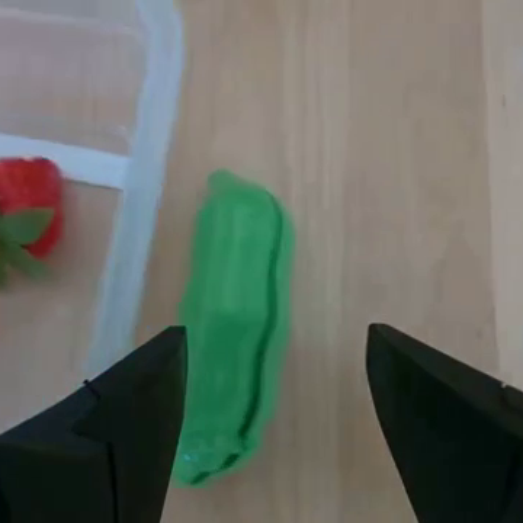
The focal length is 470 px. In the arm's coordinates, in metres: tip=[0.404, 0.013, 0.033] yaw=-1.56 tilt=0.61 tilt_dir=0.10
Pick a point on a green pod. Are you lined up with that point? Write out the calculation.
Green pod: pixel (236, 298)
Where the gripper would land, going straight down: (274, 346)
Error right in the picture ≈ -0.010 m
Error up in the picture ≈ 0.012 m
Picture right, in the arm's axes = (cos(yaw), sin(yaw)) = (cos(-1.56), sin(-1.56)) = (0.011, -1.000)
Picture up, in the arm's axes = (-sin(yaw), cos(yaw)) = (1.000, 0.011)
Move = error right × picture right + error up × picture up = -0.010 × (0.011, -1.000) + 0.012 × (1.000, 0.011) = (0.012, 0.010) m
Target = tip + move = (0.404, 0.013) + (0.012, 0.010) = (0.416, 0.023) m
Length of the move = √(0.012² + 0.010²) = 0.016 m
Lined up (within 0.02 m)? 0.016 < 0.02, so yes
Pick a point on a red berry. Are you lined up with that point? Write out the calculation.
Red berry: pixel (22, 180)
Where the gripper would land, going straight down: (274, 346)
Error right in the picture ≈ -0.070 m
Error up in the picture ≈ 0.047 m
Picture right, in the arm's axes = (cos(yaw), sin(yaw)) = (cos(-1.56), sin(-1.56)) = (0.011, -1.000)
Picture up, in the arm's axes = (-sin(yaw), cos(yaw)) = (1.000, 0.011)
Move = error right × picture right + error up × picture up = -0.070 × (0.011, -1.000) + 0.047 × (1.000, 0.011) = (0.046, 0.071) m
Target = tip + move = (0.404, 0.013) + (0.046, 0.071) = (0.450, 0.084) m
Length of the move = √(0.046² + 0.071²) = 0.085 m
Lined up (within 0.02 m)? 0.085 ≥ 0.02, so no
